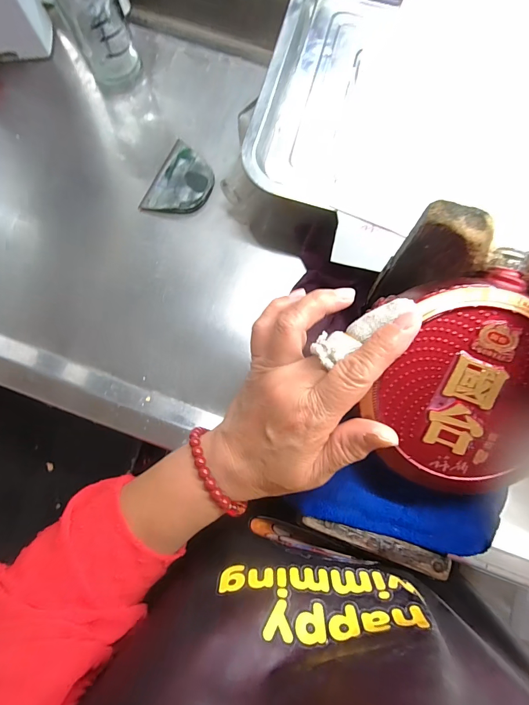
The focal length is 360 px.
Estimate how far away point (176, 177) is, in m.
0.363
